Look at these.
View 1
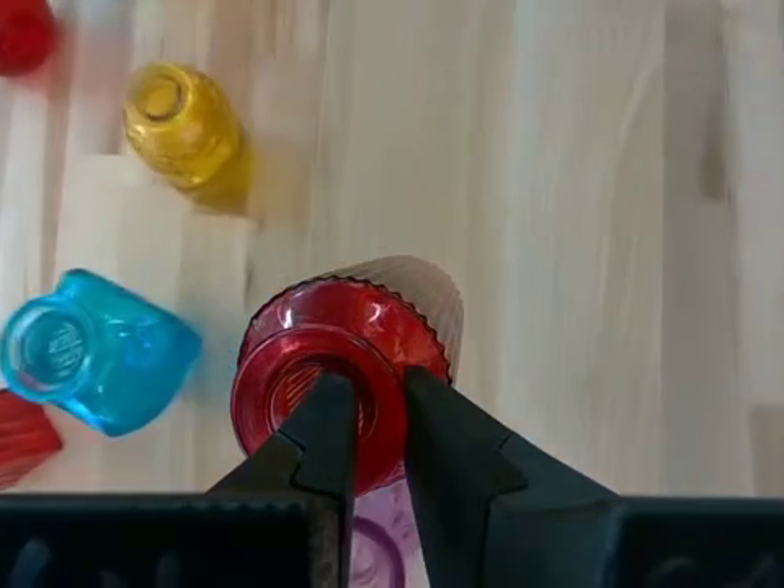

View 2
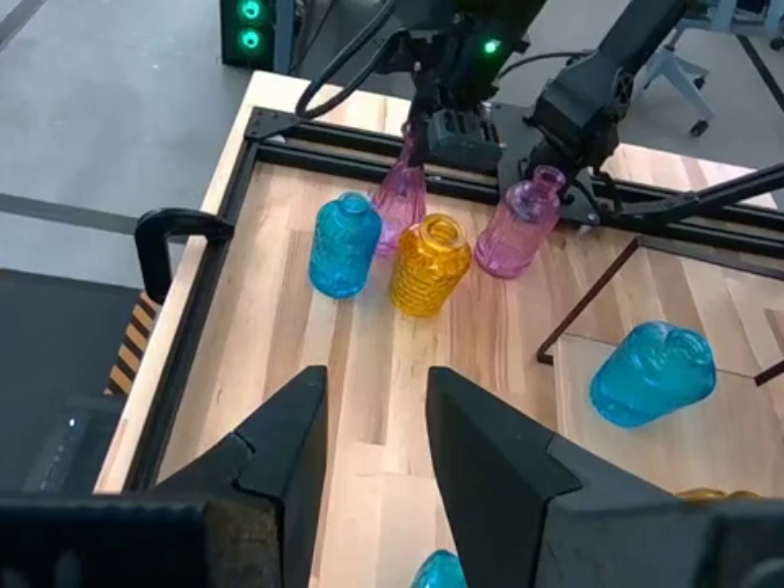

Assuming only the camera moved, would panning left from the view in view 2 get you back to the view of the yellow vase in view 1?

no

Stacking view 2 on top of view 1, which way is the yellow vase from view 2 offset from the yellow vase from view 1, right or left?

right

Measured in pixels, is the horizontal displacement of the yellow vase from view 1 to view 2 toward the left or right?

right

